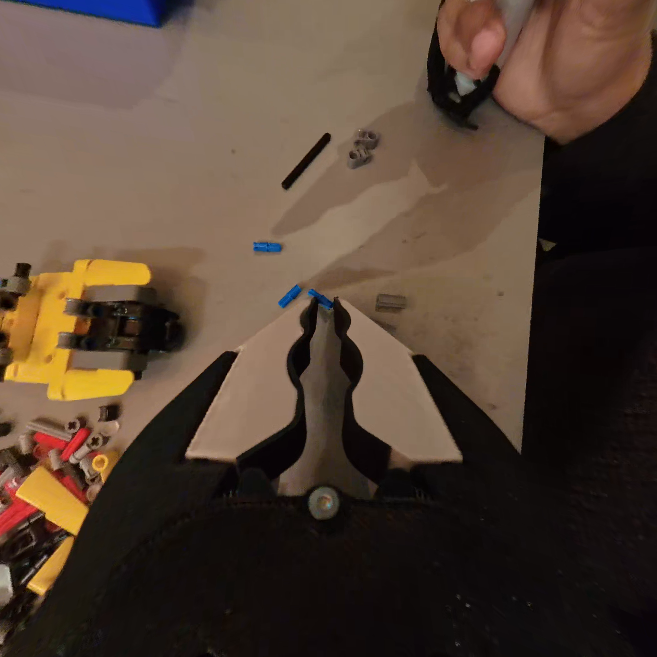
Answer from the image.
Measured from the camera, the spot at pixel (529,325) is 167 millimeters away.
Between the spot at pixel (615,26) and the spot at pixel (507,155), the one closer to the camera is the spot at pixel (615,26).
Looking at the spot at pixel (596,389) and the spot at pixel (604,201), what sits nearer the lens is the spot at pixel (596,389).
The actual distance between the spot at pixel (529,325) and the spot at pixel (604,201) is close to 116 millimeters.
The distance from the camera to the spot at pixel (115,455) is 142 millimeters.
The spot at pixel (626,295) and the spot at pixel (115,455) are 290 millimeters apart.
